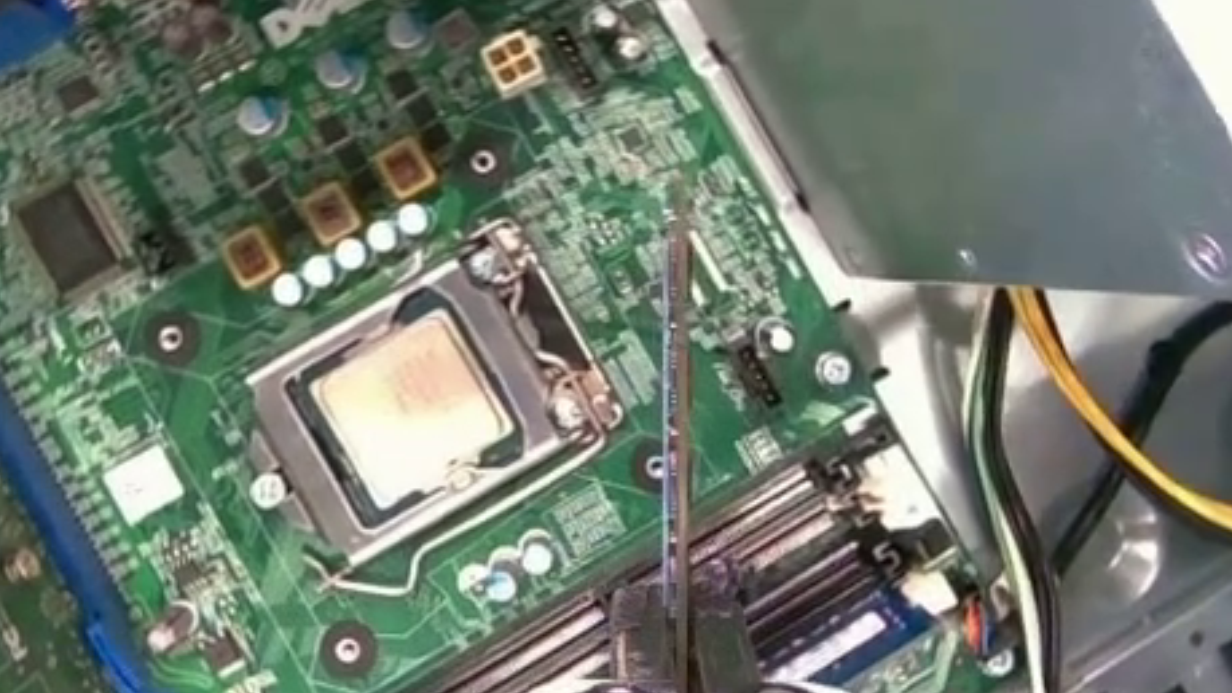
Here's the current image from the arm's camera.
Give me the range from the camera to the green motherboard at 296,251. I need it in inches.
The green motherboard at 296,251 sits about 8.9 in away.
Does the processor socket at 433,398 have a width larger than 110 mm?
no
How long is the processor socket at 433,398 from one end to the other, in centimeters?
close to 6.6 cm
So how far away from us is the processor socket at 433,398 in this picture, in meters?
Approximately 0.221 m.
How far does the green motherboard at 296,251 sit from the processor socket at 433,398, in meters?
I get 0.043 m.
